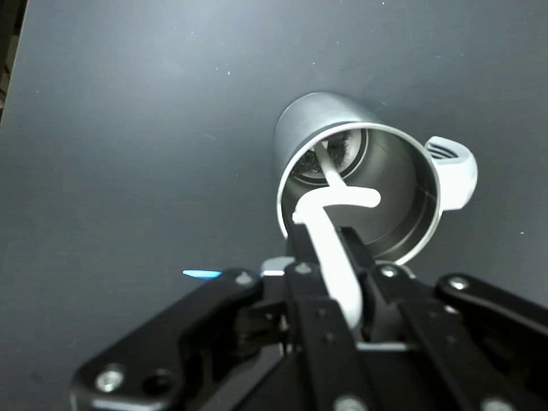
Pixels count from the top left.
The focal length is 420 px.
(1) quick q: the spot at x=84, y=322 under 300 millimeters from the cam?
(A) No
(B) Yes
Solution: (A)
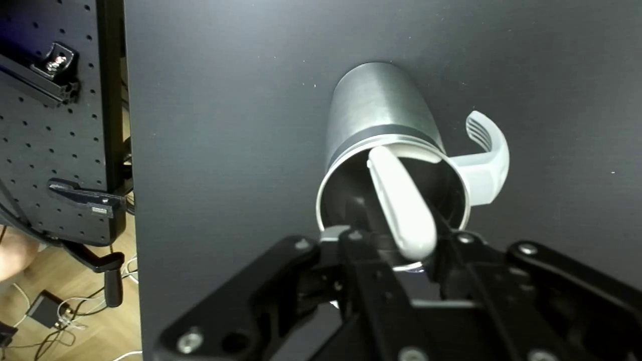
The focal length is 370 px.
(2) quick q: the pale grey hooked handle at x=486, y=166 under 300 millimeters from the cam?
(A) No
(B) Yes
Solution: (B)
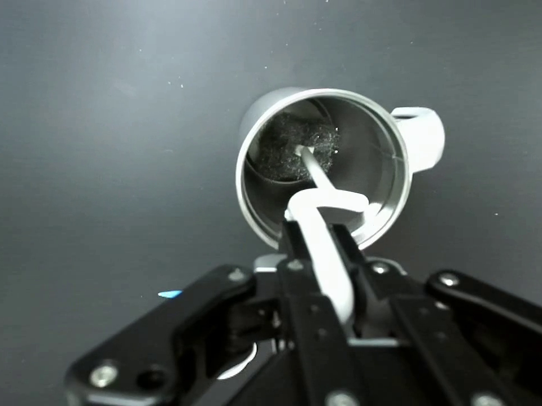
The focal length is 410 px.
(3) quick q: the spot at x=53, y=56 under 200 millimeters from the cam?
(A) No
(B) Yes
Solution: (A)
